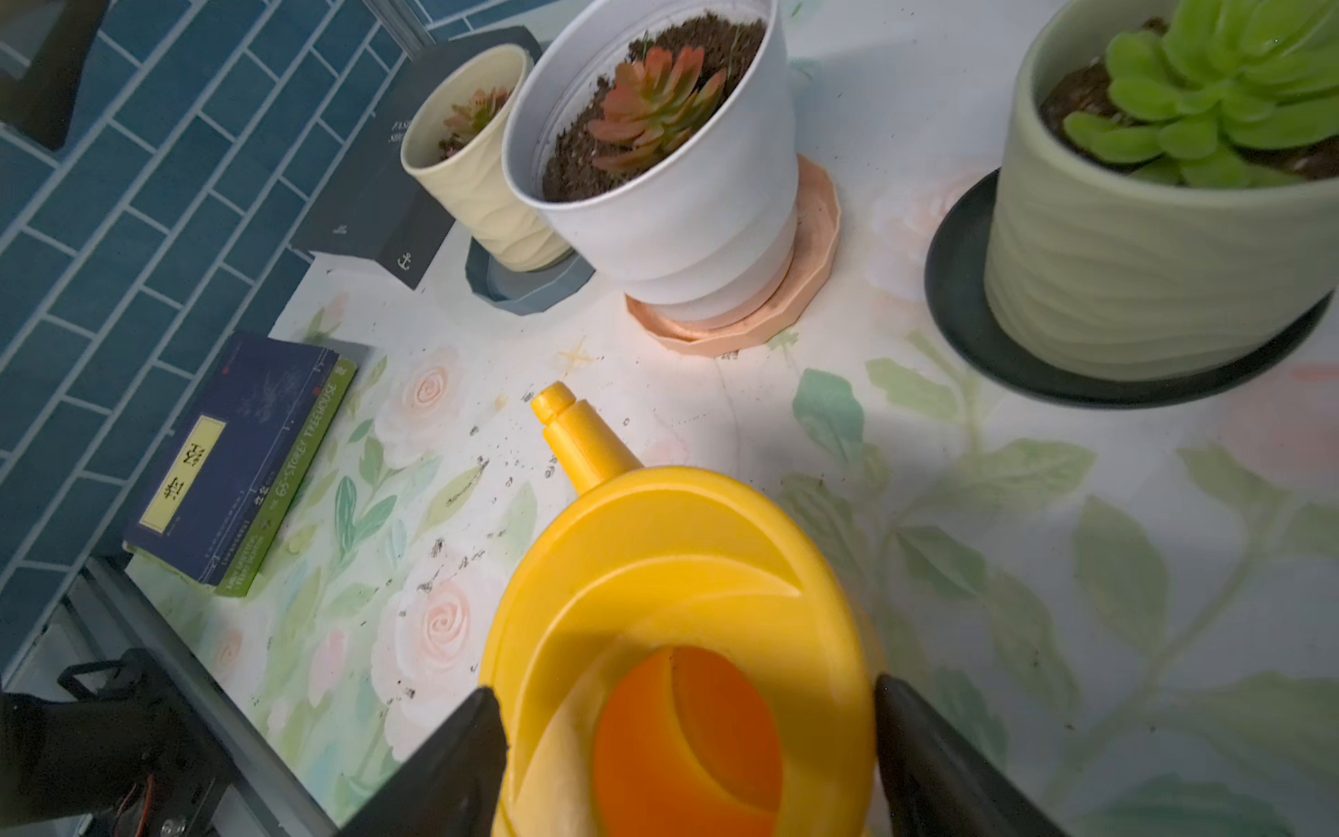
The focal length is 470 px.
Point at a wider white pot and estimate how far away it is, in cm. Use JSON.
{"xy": [690, 234], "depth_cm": 19.5}
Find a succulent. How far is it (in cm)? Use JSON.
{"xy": [657, 109], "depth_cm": 20.6}
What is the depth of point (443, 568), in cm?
30.1
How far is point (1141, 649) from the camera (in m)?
0.160
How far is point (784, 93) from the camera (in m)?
0.184
